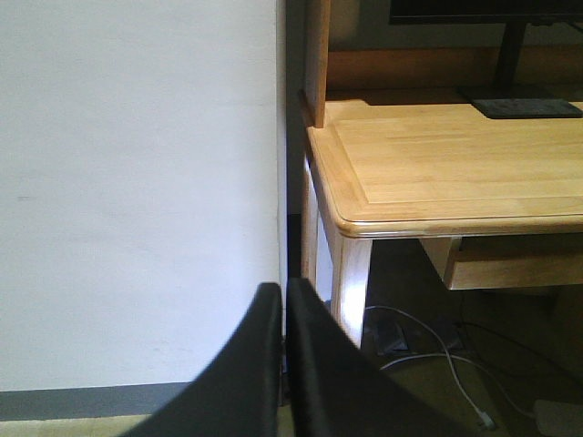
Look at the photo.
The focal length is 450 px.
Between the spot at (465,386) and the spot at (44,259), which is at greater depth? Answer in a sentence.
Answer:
Of the spot at (465,386) and the spot at (44,259), the more remote from the camera is the spot at (465,386).
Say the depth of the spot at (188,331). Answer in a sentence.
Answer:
From the lens, the spot at (188,331) is about 97.3 centimeters away.
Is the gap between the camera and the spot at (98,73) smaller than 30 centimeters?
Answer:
nope
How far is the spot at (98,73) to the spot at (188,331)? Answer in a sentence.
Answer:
The distance of the spot at (98,73) from the spot at (188,331) is about 55.8 centimeters.
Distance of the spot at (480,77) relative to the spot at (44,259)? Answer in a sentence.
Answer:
The estimated distance from the spot at (480,77) to the spot at (44,259) is 94.2 centimeters.
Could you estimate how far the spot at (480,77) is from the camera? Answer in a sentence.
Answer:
In camera coordinates, the spot at (480,77) has a depth of 95.4 centimeters.
